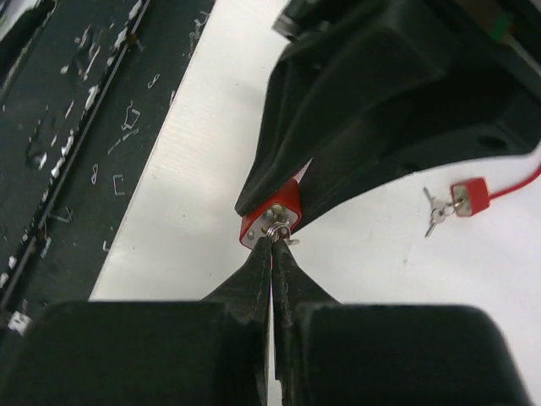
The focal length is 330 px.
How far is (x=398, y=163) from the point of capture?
12.6 cm

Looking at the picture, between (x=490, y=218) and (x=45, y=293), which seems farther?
(x=490, y=218)

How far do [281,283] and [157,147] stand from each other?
0.545 feet

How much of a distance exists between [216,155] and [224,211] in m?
0.042

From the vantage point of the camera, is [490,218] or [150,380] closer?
[150,380]

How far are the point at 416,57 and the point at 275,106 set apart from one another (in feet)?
0.279

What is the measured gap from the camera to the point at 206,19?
0.258 meters

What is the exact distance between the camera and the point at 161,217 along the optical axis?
0.729 feet

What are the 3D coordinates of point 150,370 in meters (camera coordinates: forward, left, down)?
(0.030, 0.011, 0.015)

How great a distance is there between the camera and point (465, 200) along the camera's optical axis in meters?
0.323

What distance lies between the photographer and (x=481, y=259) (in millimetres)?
345

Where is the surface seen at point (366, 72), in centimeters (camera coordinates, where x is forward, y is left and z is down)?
(9.3, -2.6, -3.8)

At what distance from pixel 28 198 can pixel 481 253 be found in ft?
1.306

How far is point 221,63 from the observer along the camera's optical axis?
0.810 feet

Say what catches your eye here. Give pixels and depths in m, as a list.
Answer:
- lock (272, 213): 0.156 m

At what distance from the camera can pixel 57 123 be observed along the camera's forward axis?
0.657 ft

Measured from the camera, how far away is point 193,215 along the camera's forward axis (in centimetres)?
23.1

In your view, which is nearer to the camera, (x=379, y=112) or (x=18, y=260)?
(x=379, y=112)
